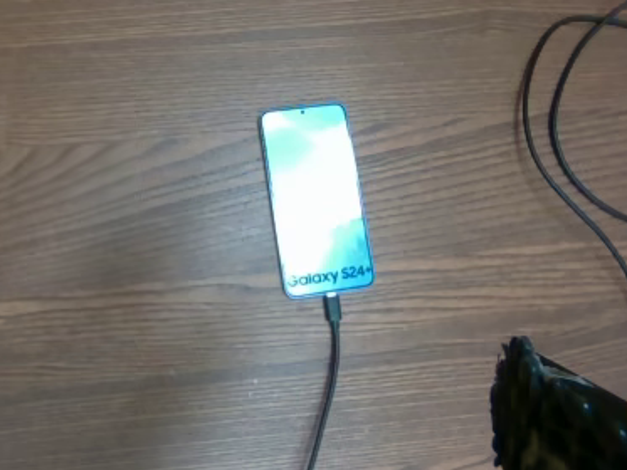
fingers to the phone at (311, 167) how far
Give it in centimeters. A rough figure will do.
About 37 centimetres from the phone at (311, 167).
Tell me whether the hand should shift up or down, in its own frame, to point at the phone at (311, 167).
Shift down.
